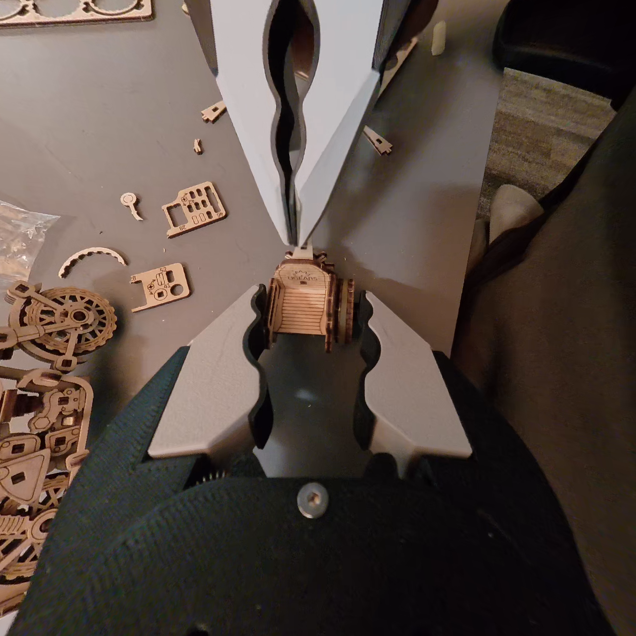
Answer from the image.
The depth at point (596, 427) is 4.6 inches.
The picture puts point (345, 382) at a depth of 5.9 inches.
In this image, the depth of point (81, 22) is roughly 8.0 inches.
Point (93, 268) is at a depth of 6.1 inches.
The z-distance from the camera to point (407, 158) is 7.6 inches.
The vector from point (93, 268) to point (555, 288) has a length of 10.2 inches.
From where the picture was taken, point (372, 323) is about 4.2 inches away.
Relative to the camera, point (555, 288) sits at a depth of 5.6 inches.
